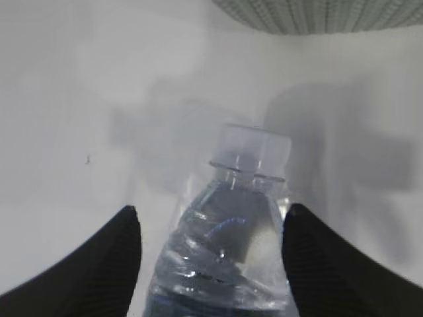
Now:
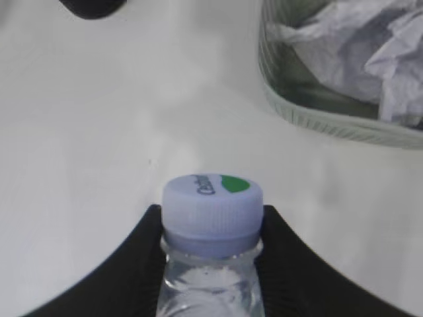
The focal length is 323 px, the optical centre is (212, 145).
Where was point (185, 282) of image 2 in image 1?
moved
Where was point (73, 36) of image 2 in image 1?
out of view
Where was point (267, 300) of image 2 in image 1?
on the gripper
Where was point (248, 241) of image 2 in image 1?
on the gripper
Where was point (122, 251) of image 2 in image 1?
on the gripper
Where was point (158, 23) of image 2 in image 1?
out of view
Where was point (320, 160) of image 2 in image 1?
[336, 79]
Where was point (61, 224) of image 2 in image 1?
[6, 271]
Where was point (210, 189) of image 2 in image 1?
moved
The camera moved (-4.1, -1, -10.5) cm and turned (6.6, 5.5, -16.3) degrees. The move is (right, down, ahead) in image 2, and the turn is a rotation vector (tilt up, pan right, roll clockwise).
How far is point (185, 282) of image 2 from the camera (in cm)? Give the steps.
Same point in image 1: it moved, so can't triangulate
Depth ≈ 9.2 cm
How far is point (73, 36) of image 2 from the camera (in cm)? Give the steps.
Same point in image 1: out of view, so can't triangulate
Depth ≈ 32.7 cm
